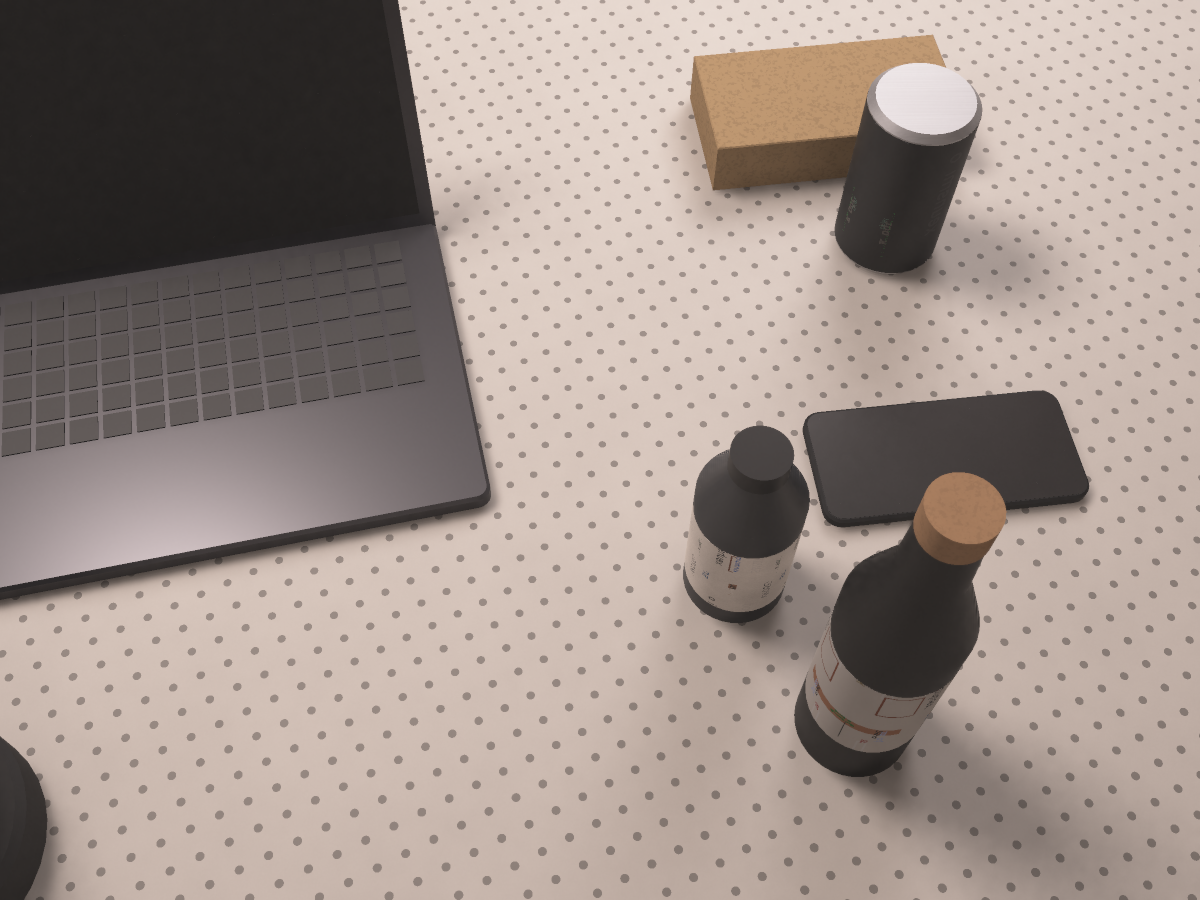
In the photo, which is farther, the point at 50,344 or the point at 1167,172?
the point at 1167,172

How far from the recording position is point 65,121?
72.5 centimetres

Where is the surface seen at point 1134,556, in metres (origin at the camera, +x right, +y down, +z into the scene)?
(0.300, 0.060, 0.710)

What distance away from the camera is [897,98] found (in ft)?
2.378

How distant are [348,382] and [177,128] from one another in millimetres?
179

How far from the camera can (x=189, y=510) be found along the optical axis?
706mm

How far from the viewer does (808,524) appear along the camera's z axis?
2.358 feet

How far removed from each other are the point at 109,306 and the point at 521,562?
1.013 feet

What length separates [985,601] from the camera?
695mm

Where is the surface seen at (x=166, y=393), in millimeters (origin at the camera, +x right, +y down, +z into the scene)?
(-256, -33, 747)

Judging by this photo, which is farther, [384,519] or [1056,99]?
[1056,99]

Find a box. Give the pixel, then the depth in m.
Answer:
[790,107], 0.836 m

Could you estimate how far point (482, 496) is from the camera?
0.714 m

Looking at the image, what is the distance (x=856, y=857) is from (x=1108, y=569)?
0.223 meters

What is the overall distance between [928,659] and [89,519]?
46.0cm

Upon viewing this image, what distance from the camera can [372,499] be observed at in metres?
0.711

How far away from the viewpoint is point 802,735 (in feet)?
2.119

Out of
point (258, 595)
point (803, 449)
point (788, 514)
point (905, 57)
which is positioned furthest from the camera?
point (905, 57)

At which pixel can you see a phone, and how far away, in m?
(935, 441), 0.739 m
